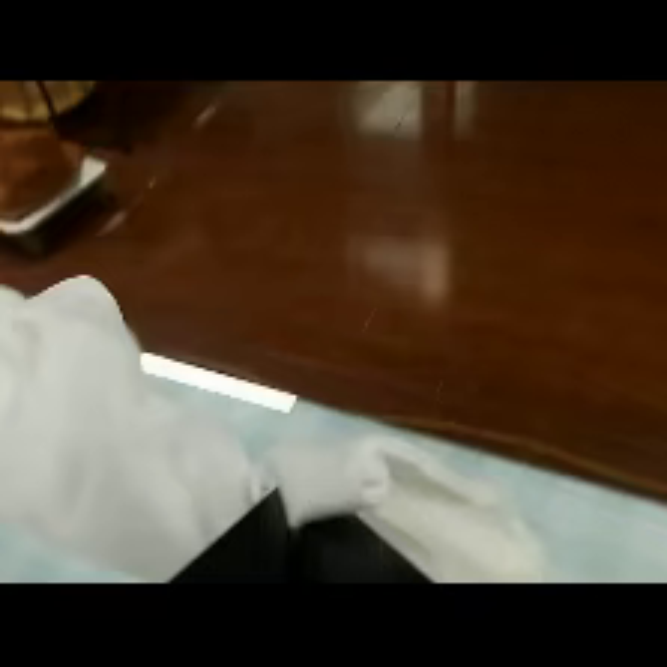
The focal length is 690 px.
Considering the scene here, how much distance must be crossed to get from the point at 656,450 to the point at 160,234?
29.32 inches

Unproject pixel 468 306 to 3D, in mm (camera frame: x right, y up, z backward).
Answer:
(165, 33, -861)

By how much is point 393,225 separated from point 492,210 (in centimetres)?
13.4

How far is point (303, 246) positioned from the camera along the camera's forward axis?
38.77 inches

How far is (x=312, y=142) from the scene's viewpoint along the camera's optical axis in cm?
114.5

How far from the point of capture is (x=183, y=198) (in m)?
1.110

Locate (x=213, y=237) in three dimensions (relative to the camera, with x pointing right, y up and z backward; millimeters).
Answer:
(-181, 145, -1036)

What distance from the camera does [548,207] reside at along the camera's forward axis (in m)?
0.948

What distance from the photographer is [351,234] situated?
3.223ft

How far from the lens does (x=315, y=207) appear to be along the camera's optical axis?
1036 mm

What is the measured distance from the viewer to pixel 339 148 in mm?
1120

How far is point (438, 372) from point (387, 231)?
25.7cm

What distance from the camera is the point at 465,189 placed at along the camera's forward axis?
1.000 meters

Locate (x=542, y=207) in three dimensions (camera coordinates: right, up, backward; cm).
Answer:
(27.9, 16.8, -95.0)

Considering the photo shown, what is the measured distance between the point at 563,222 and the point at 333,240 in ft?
1.000

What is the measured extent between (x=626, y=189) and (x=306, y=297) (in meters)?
0.444

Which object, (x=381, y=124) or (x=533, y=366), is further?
(x=381, y=124)

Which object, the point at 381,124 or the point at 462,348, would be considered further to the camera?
the point at 381,124

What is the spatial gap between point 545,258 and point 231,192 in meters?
0.495

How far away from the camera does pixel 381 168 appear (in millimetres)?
1067
